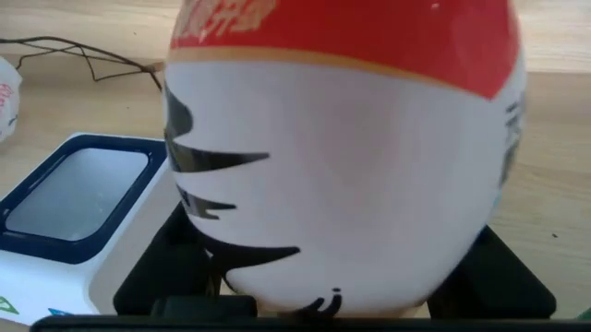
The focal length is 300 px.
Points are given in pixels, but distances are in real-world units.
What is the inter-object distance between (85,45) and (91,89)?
0.548 feet

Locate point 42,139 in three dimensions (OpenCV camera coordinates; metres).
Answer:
(-0.291, -0.032, 0.349)

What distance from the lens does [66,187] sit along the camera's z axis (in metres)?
0.184

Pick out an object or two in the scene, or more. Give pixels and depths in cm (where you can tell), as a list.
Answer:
- bottle (342, 138)
- scanner (64, 193): 18.1 cm

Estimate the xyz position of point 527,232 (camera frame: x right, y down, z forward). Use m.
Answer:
(0.162, 0.046, 0.213)

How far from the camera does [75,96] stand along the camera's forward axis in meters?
0.432

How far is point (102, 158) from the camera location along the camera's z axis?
20.1 centimetres

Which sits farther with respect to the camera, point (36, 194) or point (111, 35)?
point (111, 35)

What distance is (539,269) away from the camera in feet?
0.633

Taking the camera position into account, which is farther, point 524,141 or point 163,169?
point 524,141

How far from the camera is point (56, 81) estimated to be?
0.476 meters

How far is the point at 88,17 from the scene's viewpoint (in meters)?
0.506

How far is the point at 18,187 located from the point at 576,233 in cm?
36.5

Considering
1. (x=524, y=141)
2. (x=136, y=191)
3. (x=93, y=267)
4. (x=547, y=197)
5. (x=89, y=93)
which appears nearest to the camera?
(x=93, y=267)

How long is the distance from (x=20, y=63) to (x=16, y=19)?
3.28 inches

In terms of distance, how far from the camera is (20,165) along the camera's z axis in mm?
315

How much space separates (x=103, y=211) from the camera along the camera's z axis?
0.168 m

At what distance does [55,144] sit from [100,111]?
7.2 centimetres
